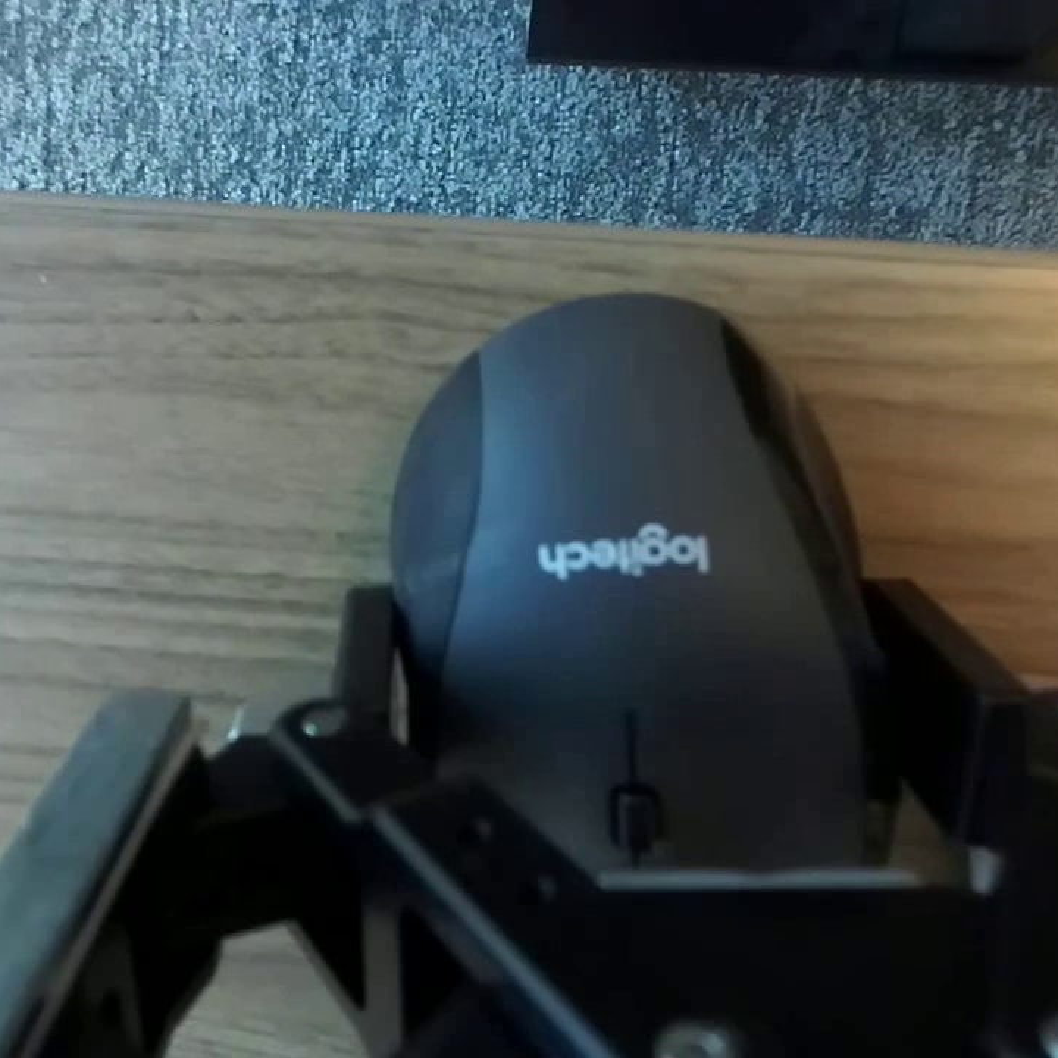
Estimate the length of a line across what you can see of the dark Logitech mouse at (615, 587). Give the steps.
Physical size ≈ 6.0 cm
Opposite edges: (398, 603), (858, 571)
Size in pixels = √((858 − 398)² + (603 − 571)²) = 461 px
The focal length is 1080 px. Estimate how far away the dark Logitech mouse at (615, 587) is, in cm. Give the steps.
Depth = focal length × physical size / size in pixels = 1080 × 6.0 / 461 = 14.1 cm
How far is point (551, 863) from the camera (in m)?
0.090
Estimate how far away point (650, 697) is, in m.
0.131
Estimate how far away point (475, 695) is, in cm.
13.4
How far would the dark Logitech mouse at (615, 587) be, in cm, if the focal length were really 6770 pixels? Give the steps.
Depth = focal length × physical size / size in pixels = 6770 × 6.0 / 461 = 88.1 cm
